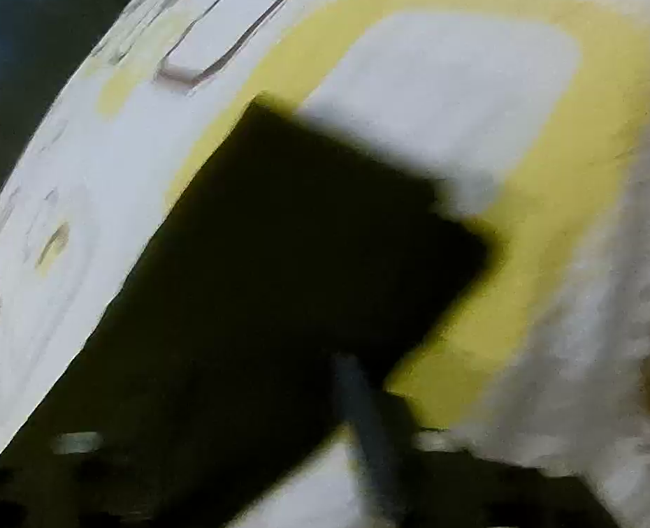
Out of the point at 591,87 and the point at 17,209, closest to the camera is the point at 591,87.
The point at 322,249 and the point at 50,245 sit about 41.9 cm from each other.
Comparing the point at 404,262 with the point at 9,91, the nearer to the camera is the point at 404,262.
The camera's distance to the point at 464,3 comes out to 18.7 cm.
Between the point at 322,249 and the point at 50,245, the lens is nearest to the point at 322,249.
